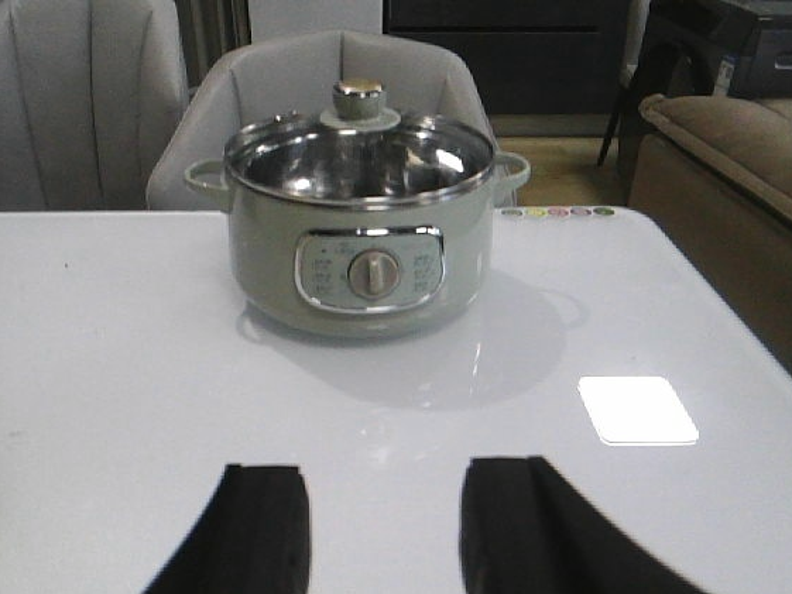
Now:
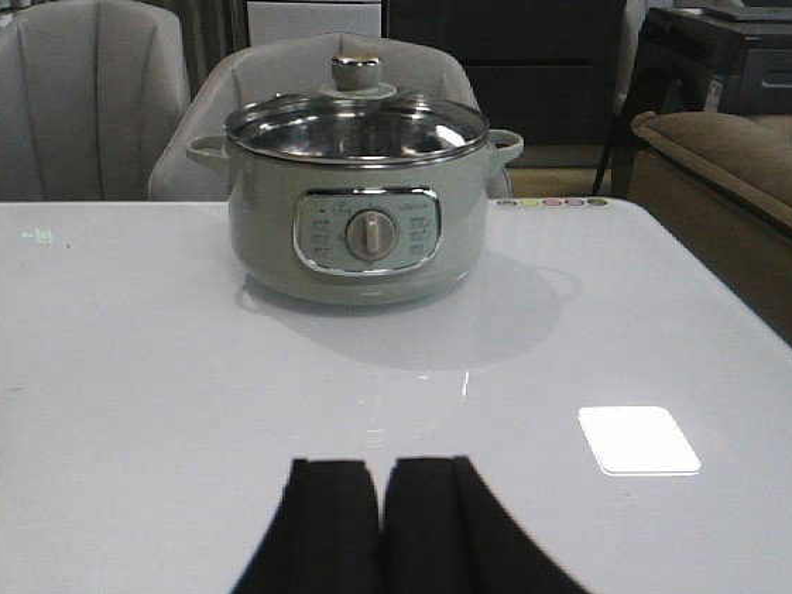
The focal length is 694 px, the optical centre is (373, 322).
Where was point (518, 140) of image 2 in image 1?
[525, 165]
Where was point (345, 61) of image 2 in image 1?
[347, 90]
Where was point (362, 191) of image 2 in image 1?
[364, 232]
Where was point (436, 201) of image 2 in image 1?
[440, 238]
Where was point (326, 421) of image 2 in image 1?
[329, 473]
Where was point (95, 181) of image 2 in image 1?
[93, 171]
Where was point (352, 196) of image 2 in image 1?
[354, 237]
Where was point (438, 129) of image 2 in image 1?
[443, 156]
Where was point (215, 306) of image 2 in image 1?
[216, 337]
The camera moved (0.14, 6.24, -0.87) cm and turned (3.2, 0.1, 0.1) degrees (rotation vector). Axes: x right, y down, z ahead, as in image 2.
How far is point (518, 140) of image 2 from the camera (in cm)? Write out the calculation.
Match in image 1: (525, 165)
Lens distortion: small
With the camera's turn undone = (525, 165) rotated by (-3.2, -0.1, -0.1) degrees = (522, 205)
Disparity in y = 205 − 140 = 65 px
Pixels from centre = 205 − 322 = -117 px
Depth = (focal length × move down − pixels from centre × move ahead) / disparity = (694 × 6.24 − (-117) × (-0.87)) / 65 = (4330.56 − 101.79) / 65 = 4228.77 / 65 = 65.1 cm
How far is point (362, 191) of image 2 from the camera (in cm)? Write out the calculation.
Match in image 1: (364, 232)
Lens distortion: small
With the camera's turn undone = (364, 232) rotated by (-3.2, -0.1, -0.1) degrees = (363, 271)
Disparity in y = 271 − 191 = 80 px
Pixels from centre = 271 − 322 = -51 px
Depth = (focal length × move down − pixels from centre × move ahead) / disparity = (694 × 6.24 − (-51) × (-0.87)) / 80 = (4330.56 − 44.37) / 80 = 4286.19 / 80 = 53.6 cm
